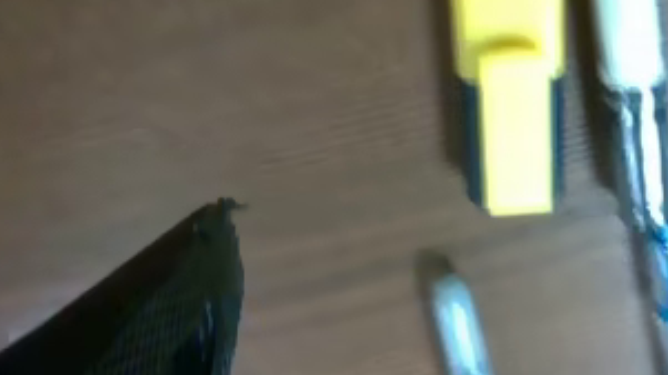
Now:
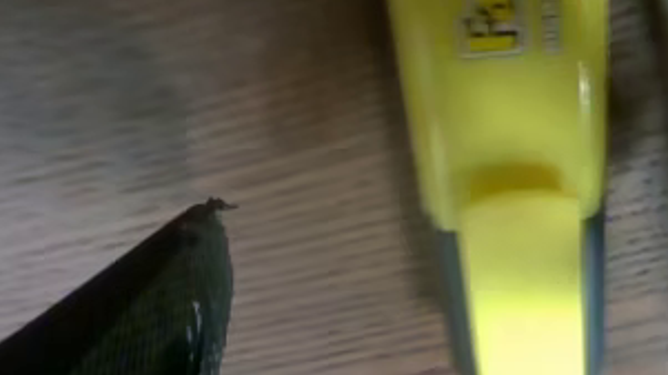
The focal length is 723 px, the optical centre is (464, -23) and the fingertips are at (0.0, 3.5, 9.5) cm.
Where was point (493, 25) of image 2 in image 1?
out of view
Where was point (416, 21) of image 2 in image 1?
out of view
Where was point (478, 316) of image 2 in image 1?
[486, 133]
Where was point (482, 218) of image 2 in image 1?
[492, 64]
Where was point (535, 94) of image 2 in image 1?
out of view
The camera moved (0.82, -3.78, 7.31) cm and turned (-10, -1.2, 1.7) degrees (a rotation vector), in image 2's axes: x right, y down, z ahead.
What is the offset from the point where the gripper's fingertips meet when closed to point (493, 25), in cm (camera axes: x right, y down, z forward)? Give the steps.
Match in image 1: out of view, so can't triangulate
Depth by eye ≈ 8.0 cm
Right of the camera = (x − centre x) × depth ÷ focal length = (493 − 464) × 8.0 ÷ 723 = 0.3 cm
Down from the camera = (y − centre y) × depth ÷ focal length = (25 − (-23)) × 8.0 ÷ 723 = 0.5 cm
Offset = (right, down, depth) − fingertips = (0.3, 0.5, 8.0) − (0.0, 3.5, 9.5) = (0.3, -3.0, -1.5) cm
Between the fingers? no
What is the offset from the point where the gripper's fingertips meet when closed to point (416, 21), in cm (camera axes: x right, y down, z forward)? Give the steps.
Match in image 1: out of view, so can't triangulate
Depth by eye ≈ 8.0 cm
Right of the camera = (x − centre x) × depth ÷ focal length = (416 − 464) × 8.0 ÷ 723 = -0.5 cm
Down from the camera = (y − centre y) × depth ÷ focal length = (21 − (-23)) × 8.0 ÷ 723 = 0.5 cm
Offset = (right, down, depth) − fingertips = (-0.5, 0.5, 8.0) − (0.0, 3.5, 9.5) = (-0.5, -3.0, -1.5) cm
Between the fingers? no
